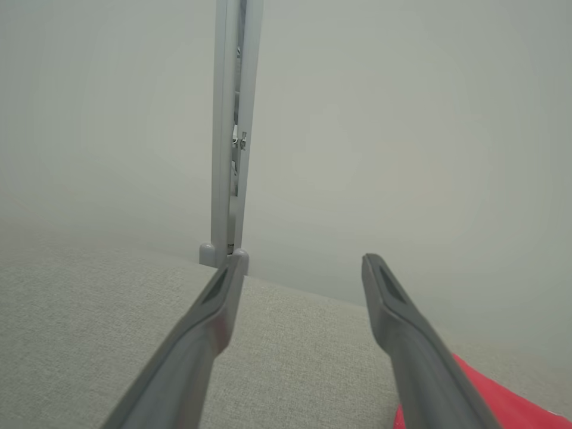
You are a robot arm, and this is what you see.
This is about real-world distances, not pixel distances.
[INFO] measured distance the spot at pixel (260,75) to the spot at pixel (93,385): 505 mm
[INFO] real distance the spot at pixel (69,177) to the spot at pixel (411,267): 797 mm
[INFO] Euclidean the spot at pixel (515,150)–the spot at pixel (462,24): 218 mm
[INFO] the spot at pixel (422,220) depth value: 548 mm
[INFO] the spot at pixel (462,24) vs the spot at pixel (411,267) nearer camera: The spot at pixel (462,24)
[INFO] range to the spot at pixel (515,150): 460 mm
